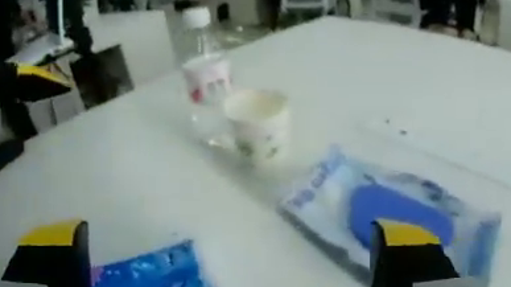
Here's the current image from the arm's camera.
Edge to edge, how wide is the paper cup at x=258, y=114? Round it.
6 centimetres

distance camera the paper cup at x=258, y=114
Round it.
30 centimetres

